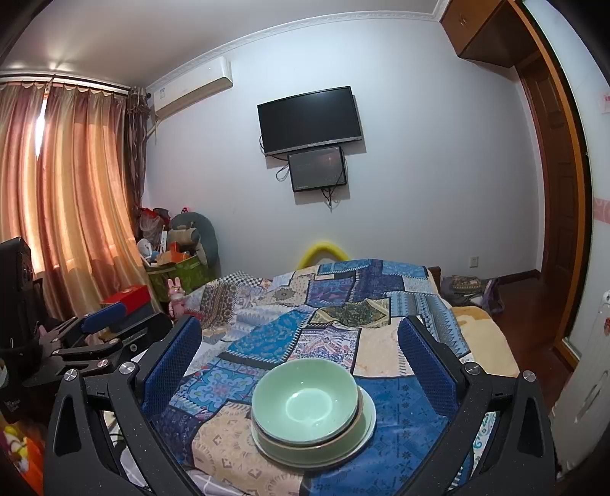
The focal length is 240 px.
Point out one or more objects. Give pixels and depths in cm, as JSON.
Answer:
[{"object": "plate", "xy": [370, 423], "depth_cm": 25.8}, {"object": "bowl", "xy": [305, 405], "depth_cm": 29.7}]

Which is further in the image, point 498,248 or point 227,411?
point 498,248

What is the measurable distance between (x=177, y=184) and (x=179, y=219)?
1.137ft

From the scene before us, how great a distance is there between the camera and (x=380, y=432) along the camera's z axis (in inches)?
10.05

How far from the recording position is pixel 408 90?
1318mm

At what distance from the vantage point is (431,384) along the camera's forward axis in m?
0.079

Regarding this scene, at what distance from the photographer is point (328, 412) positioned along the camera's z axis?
0.914ft

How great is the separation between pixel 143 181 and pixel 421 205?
249.6cm

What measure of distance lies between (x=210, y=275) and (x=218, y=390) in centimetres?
156.0

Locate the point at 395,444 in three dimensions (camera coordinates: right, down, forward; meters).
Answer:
(0.133, 0.261, 0.223)

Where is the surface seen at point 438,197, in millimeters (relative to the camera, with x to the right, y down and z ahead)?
(1032, -414, 1488)

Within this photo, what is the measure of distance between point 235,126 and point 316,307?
161.7cm

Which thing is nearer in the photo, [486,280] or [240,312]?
[240,312]

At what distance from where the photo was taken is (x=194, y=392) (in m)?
0.402

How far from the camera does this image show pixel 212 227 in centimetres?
187.3

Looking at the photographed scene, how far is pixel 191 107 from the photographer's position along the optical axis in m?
1.704

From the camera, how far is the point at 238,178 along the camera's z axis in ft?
5.841

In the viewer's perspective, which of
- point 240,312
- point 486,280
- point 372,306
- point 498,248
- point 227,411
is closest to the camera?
point 227,411
